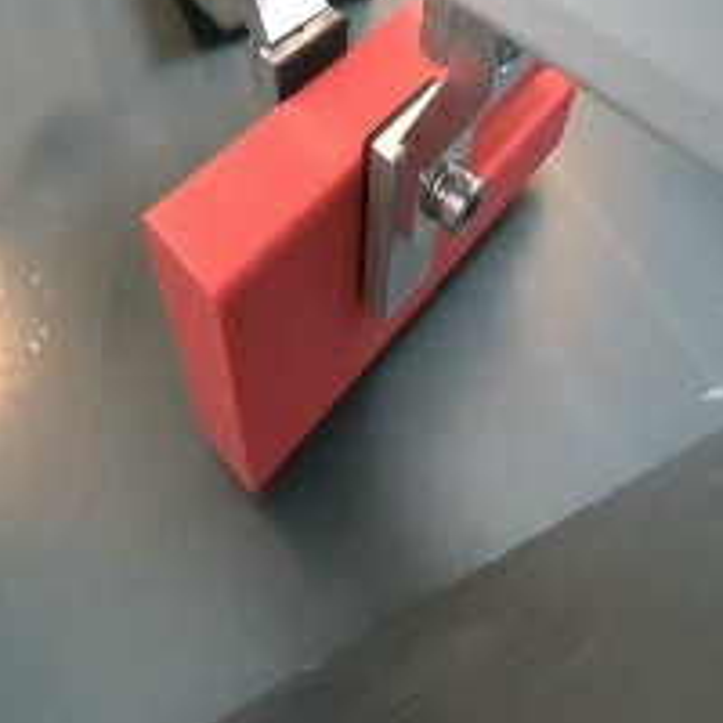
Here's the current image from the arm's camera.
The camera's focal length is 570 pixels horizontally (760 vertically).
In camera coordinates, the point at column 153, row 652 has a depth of 0.141 m.
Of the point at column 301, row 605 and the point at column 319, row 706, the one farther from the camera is the point at column 301, row 605.
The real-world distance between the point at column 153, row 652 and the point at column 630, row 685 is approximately 0.108 m.
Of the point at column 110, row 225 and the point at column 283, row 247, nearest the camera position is the point at column 283, row 247.
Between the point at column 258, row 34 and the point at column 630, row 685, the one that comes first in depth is the point at column 630, row 685.
